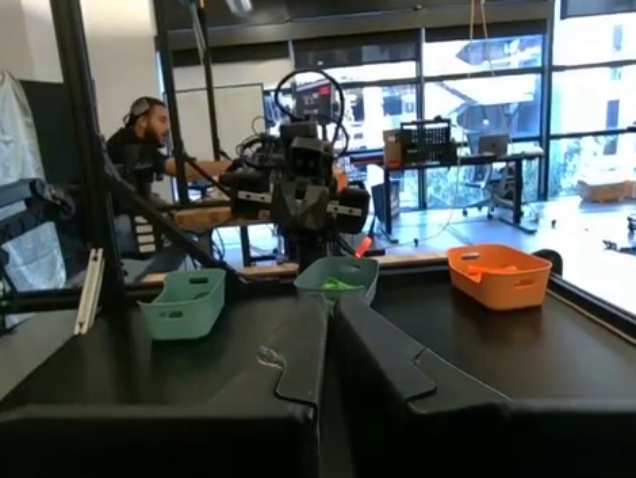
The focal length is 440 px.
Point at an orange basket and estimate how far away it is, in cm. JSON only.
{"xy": [502, 276], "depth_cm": 60.8}
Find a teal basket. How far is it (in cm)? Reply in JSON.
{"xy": [355, 271], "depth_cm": 72.9}
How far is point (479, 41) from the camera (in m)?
4.577
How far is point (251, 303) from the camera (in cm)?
72.5
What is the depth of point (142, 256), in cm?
200.8
